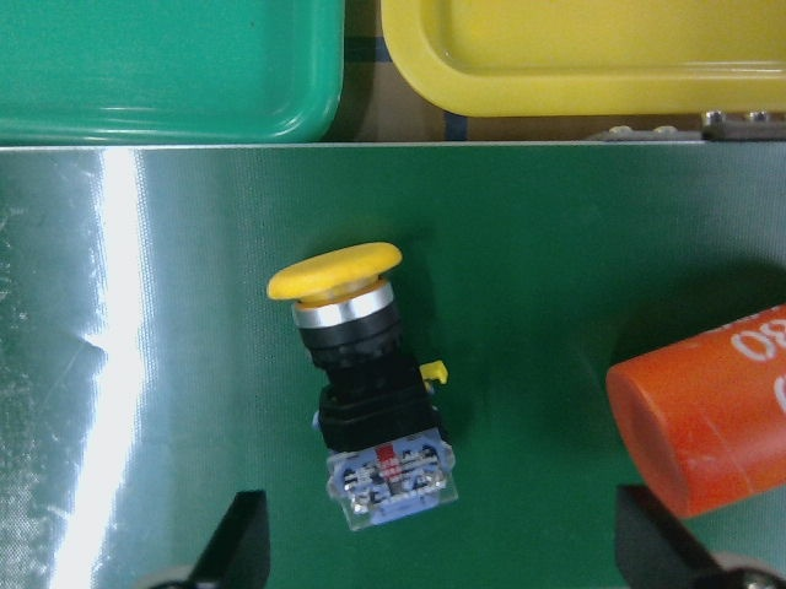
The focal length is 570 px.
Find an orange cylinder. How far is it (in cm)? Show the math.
Position in the image: (712, 419)
Endpoints: (691, 338), (749, 496)
Size in pixels = √((749 − 691)² + (496 − 338)²) = 168 px
True size ≈ 4.3 cm
Distance = focal length × true size / size in pixels = 570 × 4.3 / 168 = 14.6 cm
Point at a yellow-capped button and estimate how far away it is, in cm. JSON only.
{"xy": [366, 382], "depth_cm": 15.8}
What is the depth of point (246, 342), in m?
0.18
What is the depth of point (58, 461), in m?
0.18
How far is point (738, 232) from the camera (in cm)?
18.1
